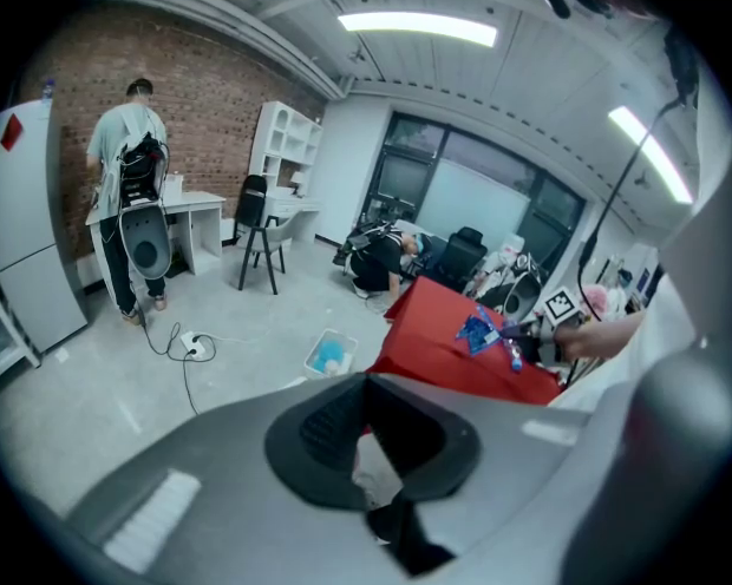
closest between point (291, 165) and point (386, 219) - Point (291, 165).
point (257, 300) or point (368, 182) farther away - Point (368, 182).
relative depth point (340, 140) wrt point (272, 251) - 0.94 metres.
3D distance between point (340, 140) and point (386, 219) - 1.58 metres.
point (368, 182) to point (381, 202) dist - 0.43 metres.
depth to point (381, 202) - 3.00 metres.
